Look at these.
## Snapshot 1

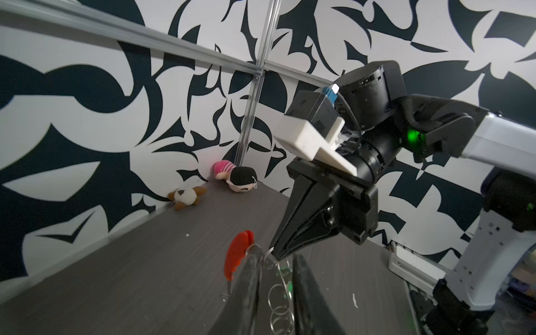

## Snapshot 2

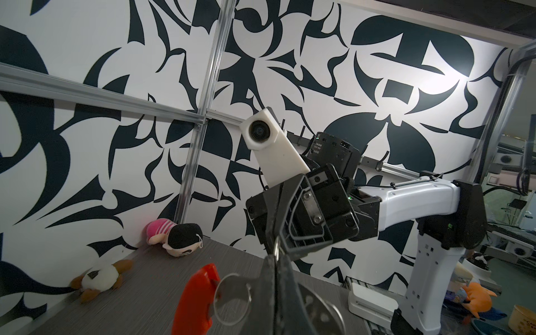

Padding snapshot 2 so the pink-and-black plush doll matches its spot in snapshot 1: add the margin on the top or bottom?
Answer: Bottom.
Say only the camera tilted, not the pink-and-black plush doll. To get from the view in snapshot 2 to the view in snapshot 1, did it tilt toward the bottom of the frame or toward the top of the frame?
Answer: Toward the bottom of the frame.
